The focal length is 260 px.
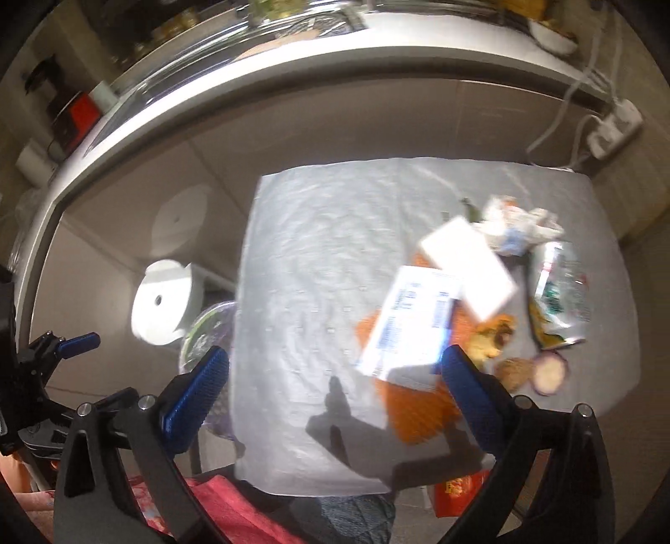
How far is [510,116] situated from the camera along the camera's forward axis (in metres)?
0.297

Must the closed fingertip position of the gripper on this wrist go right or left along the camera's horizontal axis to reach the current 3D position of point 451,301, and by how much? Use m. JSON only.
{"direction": "right", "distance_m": 0.098}

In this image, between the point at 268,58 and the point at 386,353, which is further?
the point at 268,58

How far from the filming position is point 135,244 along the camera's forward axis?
622mm

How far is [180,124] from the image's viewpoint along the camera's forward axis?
30.9 cm

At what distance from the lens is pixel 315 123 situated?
0.350 meters

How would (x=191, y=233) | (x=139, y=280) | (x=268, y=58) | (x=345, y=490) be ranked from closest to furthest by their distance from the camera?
(x=345, y=490) → (x=268, y=58) → (x=191, y=233) → (x=139, y=280)

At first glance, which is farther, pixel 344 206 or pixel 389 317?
pixel 344 206

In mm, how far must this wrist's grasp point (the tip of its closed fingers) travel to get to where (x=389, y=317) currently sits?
111

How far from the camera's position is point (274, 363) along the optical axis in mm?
258

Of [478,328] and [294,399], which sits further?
[294,399]

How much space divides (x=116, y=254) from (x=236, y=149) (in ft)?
2.054

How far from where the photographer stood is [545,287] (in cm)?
19.1

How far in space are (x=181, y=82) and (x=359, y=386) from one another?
0.963 metres

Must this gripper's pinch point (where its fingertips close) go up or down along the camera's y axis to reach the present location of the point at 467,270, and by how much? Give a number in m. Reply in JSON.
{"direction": "up", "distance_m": 0.041}

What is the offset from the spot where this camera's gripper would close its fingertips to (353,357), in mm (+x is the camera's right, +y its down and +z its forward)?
(17, 45, 116)

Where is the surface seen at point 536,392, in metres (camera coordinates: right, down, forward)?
(0.215, 0.125, 0.190)

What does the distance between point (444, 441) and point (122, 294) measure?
3.073 ft

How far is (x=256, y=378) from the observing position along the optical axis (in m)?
0.257

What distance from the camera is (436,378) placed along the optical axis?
0.619 ft

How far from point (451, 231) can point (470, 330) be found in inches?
3.92

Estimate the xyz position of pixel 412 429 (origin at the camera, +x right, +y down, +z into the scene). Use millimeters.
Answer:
(69, 137, 192)

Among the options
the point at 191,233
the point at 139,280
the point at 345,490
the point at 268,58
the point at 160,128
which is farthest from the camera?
the point at 139,280

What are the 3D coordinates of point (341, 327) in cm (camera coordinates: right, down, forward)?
(0.7, 5.3, 25.9)

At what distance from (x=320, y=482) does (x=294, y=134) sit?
0.471m

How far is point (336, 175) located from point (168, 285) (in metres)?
0.634

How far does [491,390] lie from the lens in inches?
2.80
